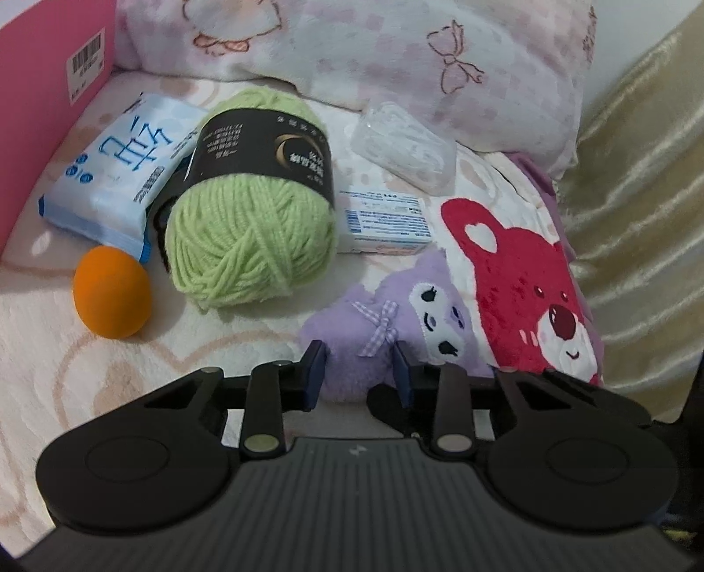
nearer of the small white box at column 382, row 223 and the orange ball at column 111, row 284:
the orange ball
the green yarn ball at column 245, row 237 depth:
4.6 inches
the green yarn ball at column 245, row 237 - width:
2.1 inches
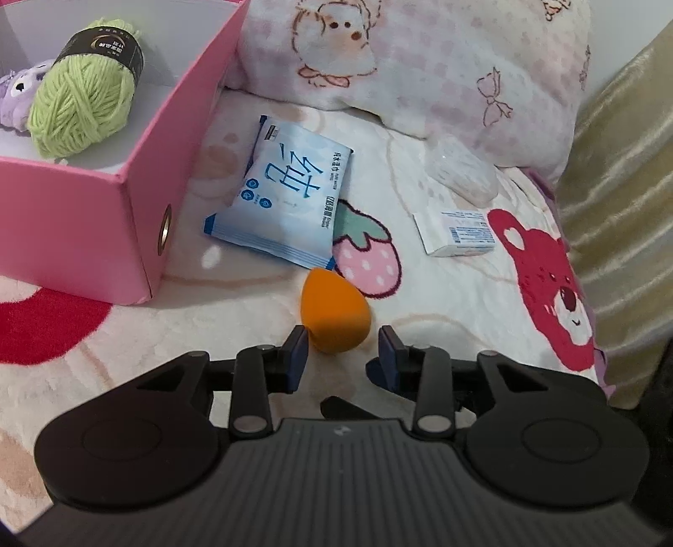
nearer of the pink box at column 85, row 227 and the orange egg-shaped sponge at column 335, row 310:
the pink box
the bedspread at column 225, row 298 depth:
6.8 inches
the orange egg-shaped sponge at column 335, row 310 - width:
1.4 inches
